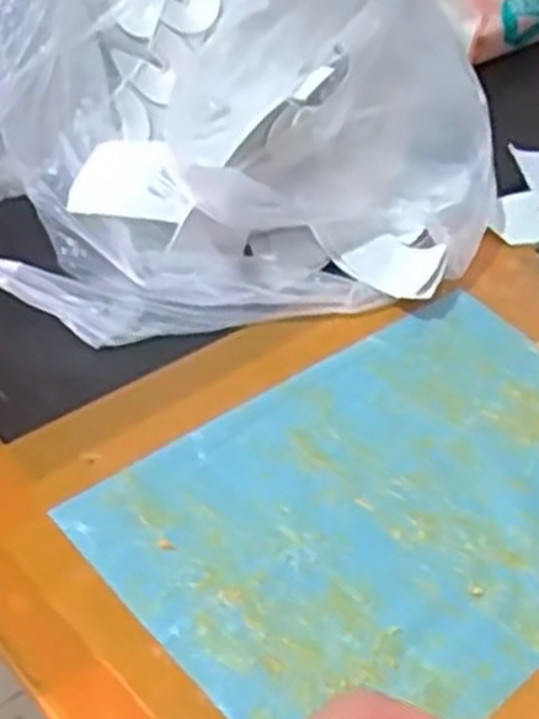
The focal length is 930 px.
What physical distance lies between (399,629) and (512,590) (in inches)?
2.03

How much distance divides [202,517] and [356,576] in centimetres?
6.9

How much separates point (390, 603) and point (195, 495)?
9.5 centimetres

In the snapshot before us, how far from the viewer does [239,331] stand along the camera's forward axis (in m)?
0.46

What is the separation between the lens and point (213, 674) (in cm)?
32.6

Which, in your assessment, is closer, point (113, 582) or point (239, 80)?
point (113, 582)

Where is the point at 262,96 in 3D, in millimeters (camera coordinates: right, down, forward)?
(-3, -130, 491)

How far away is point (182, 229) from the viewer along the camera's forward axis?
18.85 inches

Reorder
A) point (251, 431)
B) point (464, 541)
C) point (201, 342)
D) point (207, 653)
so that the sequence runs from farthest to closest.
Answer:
point (201, 342)
point (251, 431)
point (464, 541)
point (207, 653)

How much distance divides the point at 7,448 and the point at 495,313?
250 millimetres

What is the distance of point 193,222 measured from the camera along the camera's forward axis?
18.90 inches

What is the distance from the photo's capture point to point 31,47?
19.24 inches

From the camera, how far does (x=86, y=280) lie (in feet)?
1.53

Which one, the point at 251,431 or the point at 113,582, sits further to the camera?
the point at 251,431

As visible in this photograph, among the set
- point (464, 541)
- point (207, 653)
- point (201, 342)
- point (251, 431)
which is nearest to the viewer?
point (207, 653)

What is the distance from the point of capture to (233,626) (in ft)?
1.11

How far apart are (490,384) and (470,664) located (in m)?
0.15

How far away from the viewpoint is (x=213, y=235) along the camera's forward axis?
19.10 inches

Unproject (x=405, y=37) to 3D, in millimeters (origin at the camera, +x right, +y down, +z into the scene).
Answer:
(81, -187, 577)

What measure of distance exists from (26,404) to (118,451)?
51mm

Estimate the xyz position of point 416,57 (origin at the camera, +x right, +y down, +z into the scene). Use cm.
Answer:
(8.7, -17.4, 56.9)

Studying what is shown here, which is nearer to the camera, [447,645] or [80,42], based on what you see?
[447,645]

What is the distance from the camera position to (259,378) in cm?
44.1
